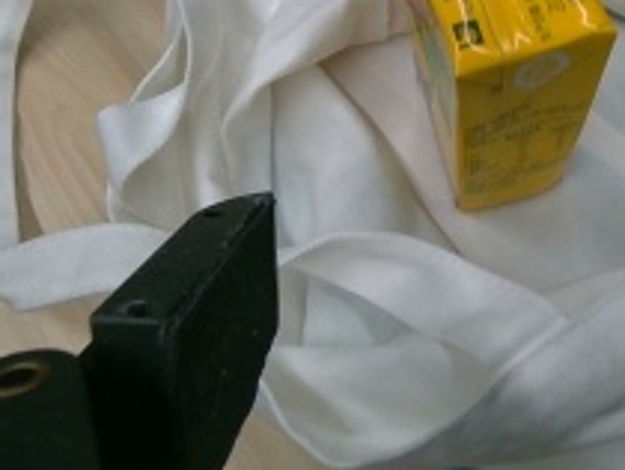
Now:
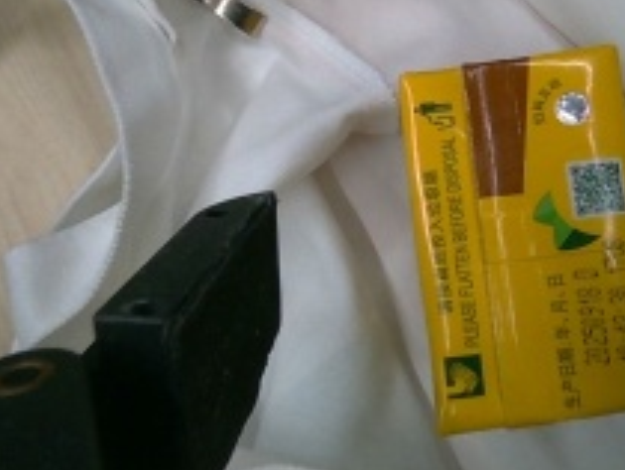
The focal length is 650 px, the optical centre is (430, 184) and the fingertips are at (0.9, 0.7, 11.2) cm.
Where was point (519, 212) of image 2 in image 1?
out of view
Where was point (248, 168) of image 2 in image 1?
[275, 53]
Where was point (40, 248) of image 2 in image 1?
[124, 108]
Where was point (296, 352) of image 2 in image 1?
[332, 193]
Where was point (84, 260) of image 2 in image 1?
[157, 120]
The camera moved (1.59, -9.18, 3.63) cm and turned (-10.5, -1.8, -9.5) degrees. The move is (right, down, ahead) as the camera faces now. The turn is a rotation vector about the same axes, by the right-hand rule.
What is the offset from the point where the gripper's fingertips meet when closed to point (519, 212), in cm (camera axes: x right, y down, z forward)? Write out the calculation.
Same point in image 1: out of view, so can't triangulate
Depth by eye ≈ 11.1 cm
Right of the camera = (x - centre x) × depth / focal length = (519 - 430) × 11.1 / 650 = 1.5 cm
Down from the camera = (y - centre y) × depth / focal length = (212 - 184) × 11.1 / 650 = 0.5 cm
Offset = (right, down, depth) - fingertips = (1.5, 0.5, 11.1) - (0.9, 0.7, 11.2) = (0.6, -0.2, -0.1) cm
If I closed now, would that point be between the fingertips? yes
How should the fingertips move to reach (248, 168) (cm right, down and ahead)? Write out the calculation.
Same point in image 1: (275, 53)
Lens distortion: small
Without the rotation = (275, 53) rotated by (10.5, 1.8, 9.5) degrees = (323, -99)
Disparity in y = -99 - 168 = -267 px
Pixels from centre = -99 - 184 = -283 px
Depth = (focal length × move down - pixels from centre × move ahead) / disparity = (650 × (-9.18) - (-283) × 3.63) / (-267) = (-5967 - (-1027.29)) / (-267) = -4939.71 / (-267) = 18.5 cm
Right of the camera = (x - centre x) × depth / focal length = (248 - 430) × 18.5 / 650 = -5.2 cm
Down from the camera = (y - centre y) × depth / focal length = (168 - 184) × 18.5 / 650 = -0.5 cm
Offset = (right, down, depth) - fingertips = (-5.2, -0.5, 18.5) - (0.9, 0.7, 11.2) = (-6.1, -1.2, 7.3) cm
If I closed now, would that point be between the fingertips? no
